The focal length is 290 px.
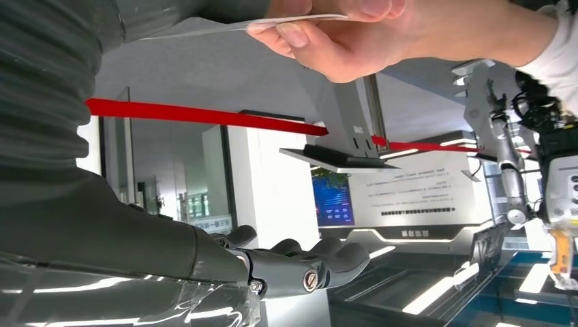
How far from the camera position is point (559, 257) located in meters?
1.443

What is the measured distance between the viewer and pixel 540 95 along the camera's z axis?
1.579 meters

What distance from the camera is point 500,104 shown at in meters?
1.767

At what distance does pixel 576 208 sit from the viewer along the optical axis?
140.5 centimetres

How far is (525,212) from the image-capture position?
1.639 metres

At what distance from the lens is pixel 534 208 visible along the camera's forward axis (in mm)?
1653
